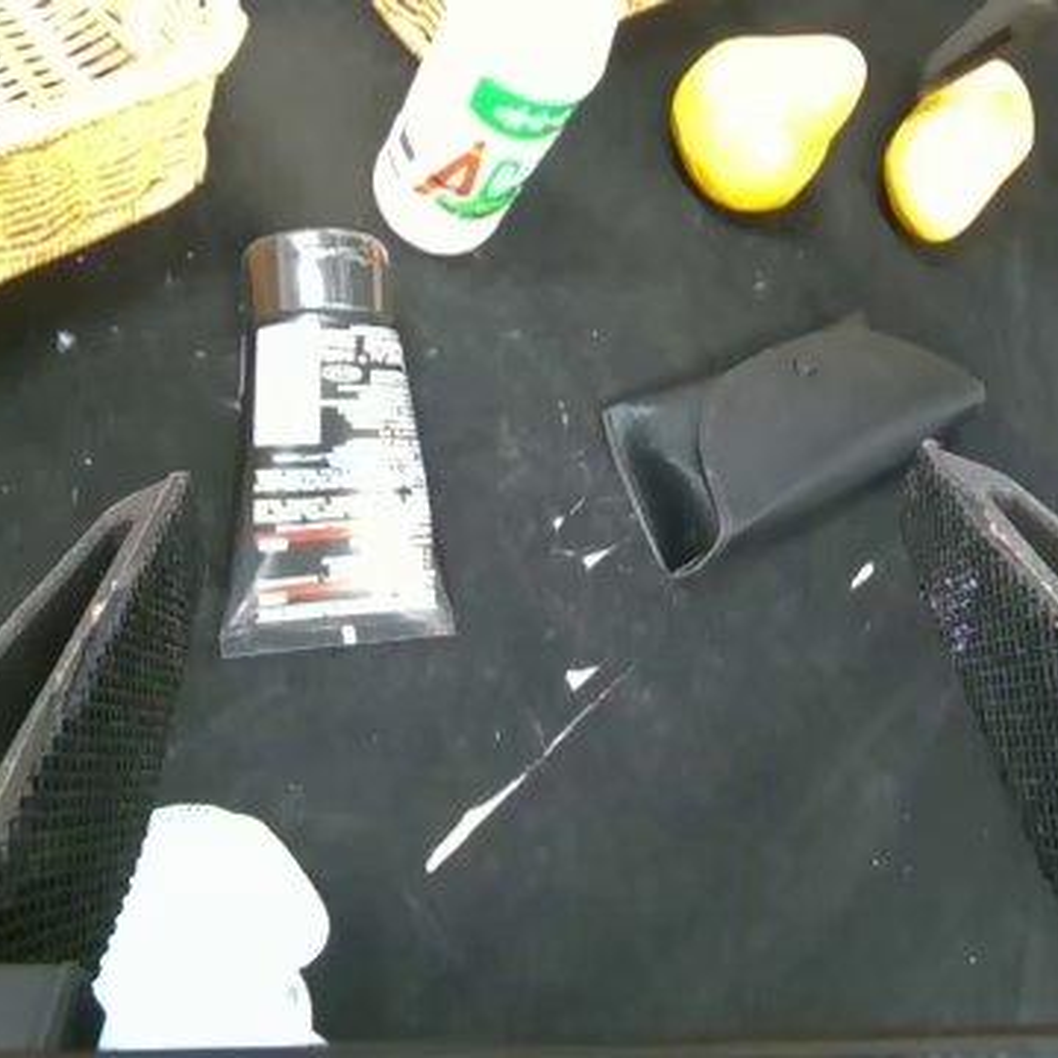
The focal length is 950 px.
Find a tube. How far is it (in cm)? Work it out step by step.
Location: (336, 468)
Edge pixels: (295, 230), (338, 645)
Apparent size = √((338 − 295)² + (645 − 230)²) = 417 px
Physical size ≈ 12.9 cm
Distance from the camera = focal length × physical size / apparent size = 950 × 12.9 / 417 = 29.4 cm
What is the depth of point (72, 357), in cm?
29.8
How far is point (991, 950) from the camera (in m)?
0.359
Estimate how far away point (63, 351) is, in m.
0.298
